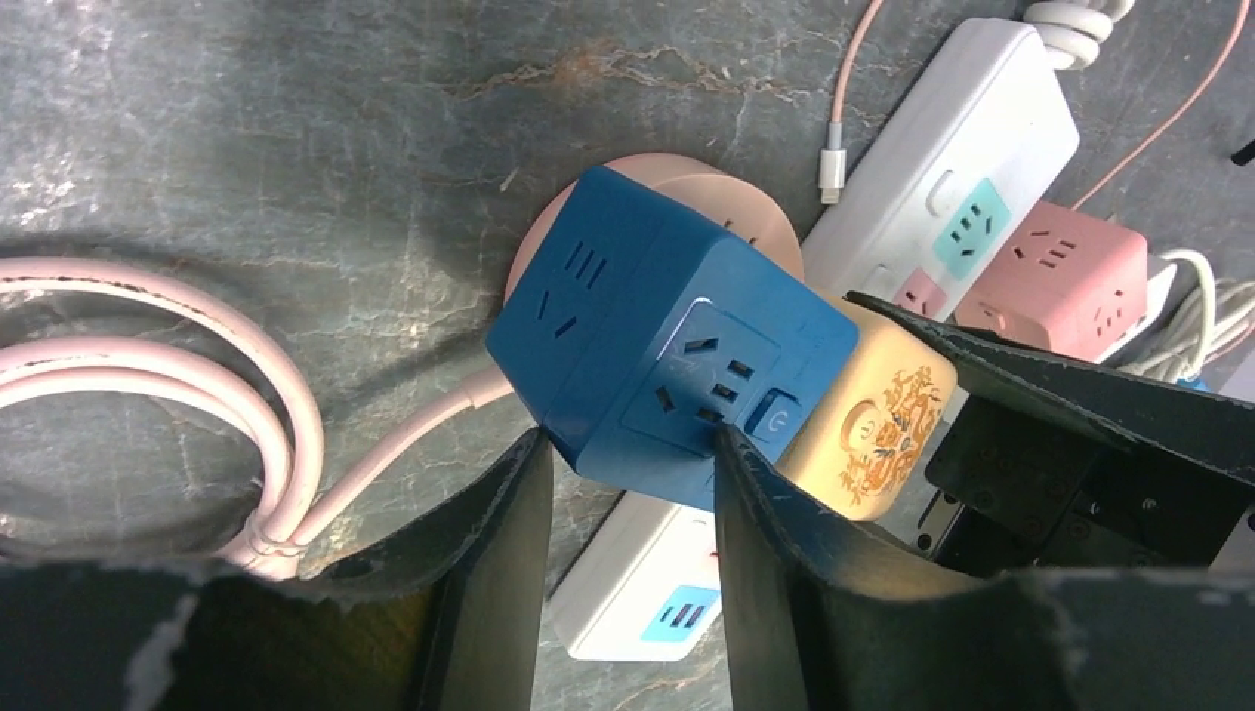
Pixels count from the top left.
Q: If someone pokes the left side of the white power strip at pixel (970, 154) from the camera's perspective, does it slide closer or farther with respect to the blue cube socket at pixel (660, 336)?
A: Farther.
Q: If you rotated this photo by 180 degrees, would the blue cube socket be the higher of the two, compared with the white power strip?
A: Yes.
Q: To make the white power strip bump the blue cube socket by a sideways shove, should the shove go leftward or rightward, as the camera sees it?
A: Leftward.
